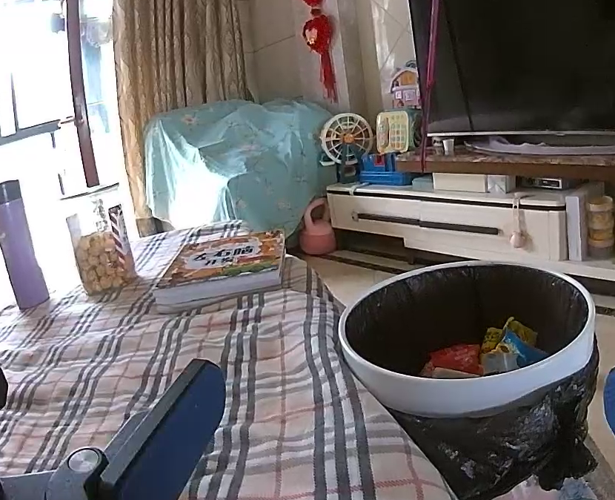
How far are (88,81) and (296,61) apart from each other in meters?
1.334

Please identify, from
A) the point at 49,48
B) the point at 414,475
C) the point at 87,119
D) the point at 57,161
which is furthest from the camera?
the point at 57,161

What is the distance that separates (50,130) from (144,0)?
5.834 ft

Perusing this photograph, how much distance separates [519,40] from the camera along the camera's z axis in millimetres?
1341

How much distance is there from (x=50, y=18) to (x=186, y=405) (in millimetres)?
4085

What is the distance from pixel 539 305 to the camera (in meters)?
0.373

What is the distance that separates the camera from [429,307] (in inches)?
16.73

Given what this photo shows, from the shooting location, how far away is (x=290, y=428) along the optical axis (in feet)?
0.932

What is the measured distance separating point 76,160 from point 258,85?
1.314 m

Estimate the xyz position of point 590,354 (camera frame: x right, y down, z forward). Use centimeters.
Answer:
(19.3, 7.6, 26.7)

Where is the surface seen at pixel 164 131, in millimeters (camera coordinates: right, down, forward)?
(-814, -633, 2396)

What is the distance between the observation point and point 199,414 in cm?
9.9

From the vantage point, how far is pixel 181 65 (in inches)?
104.71

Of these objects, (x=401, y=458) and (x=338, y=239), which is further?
(x=338, y=239)

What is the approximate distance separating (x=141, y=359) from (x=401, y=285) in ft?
0.854

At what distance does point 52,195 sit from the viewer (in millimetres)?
3601

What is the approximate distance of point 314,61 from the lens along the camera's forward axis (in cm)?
236.8

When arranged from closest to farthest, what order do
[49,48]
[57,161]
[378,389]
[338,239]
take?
[378,389] < [338,239] < [49,48] < [57,161]

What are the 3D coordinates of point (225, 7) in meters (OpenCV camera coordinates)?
(-0.625, -1.592, 2.740)

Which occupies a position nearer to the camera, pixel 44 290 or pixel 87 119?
pixel 44 290

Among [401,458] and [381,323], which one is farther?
[381,323]

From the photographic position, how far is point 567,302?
336mm

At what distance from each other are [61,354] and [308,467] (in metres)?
0.342
